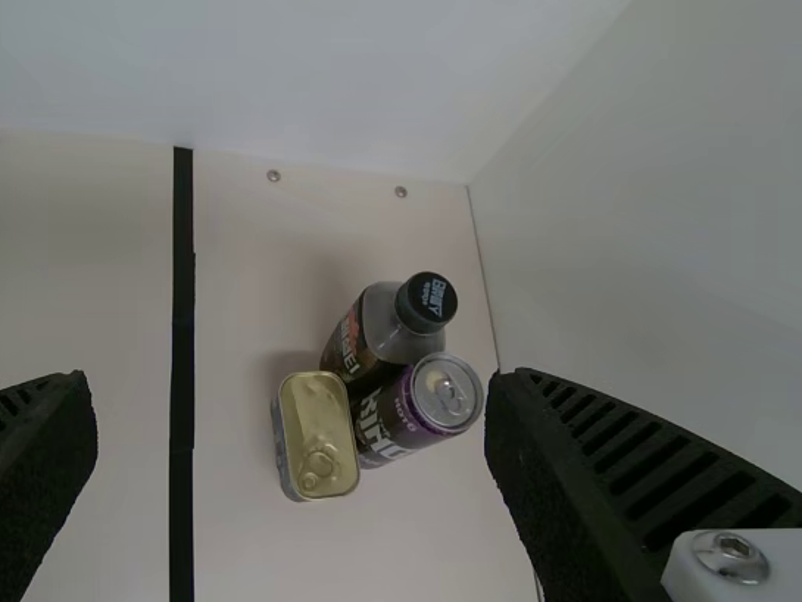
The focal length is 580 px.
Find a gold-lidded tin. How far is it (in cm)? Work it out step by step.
Pixel: (312, 430)
Endpoints: (304, 373), (322, 498)
Size in pixels = sqrt((322 - 304)^2 + (498 - 373)^2) = 126 px
Real size ≈ 9.8 cm
Depth = focal length * real size / size in pixels = 580 * 9.8 / 126 = 45.1 cm
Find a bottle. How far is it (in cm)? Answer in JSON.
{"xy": [395, 321], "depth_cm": 40.4}
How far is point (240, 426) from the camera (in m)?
0.484
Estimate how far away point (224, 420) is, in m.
0.481
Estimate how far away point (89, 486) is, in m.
0.432
